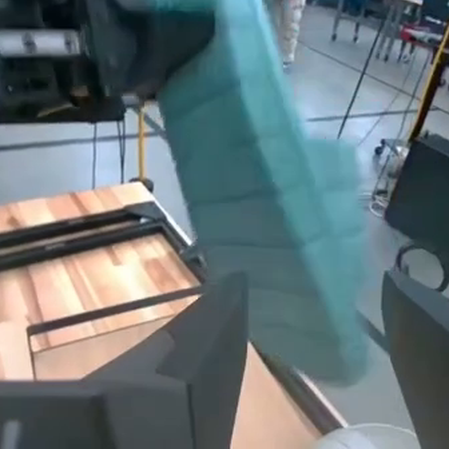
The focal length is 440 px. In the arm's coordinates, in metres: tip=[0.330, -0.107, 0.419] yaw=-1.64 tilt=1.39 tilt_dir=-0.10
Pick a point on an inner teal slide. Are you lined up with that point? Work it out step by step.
Inner teal slide: at (266, 179)
Spot straight below the gripper: below the picture
Offset right in the picture ~ -0.014 m
Offset up in the picture ~ 0.095 m
Picture right, in the arm's axes = (cos(yaw), sin(yaw)) = (cos(-1.64), sin(-1.64)) = (-0.069, -0.998)
Picture up, in the arm's axes = (-sin(yaw), cos(yaw)) = (0.998, -0.069)
Move = offset right * picture right + offset up * picture up = -0.014 * (-0.069, -0.998) + 0.095 * (0.998, -0.069) = (0.096, 0.007) m
Target = tip + move = (0.330, -0.107) + (0.096, 0.007) = (0.426, -0.100) m
Length of the move = sqrt(0.096**2 + 0.007**2) = 0.096 m
Lined up (within 0.02 m)? 0.096 >= 0.02, so no
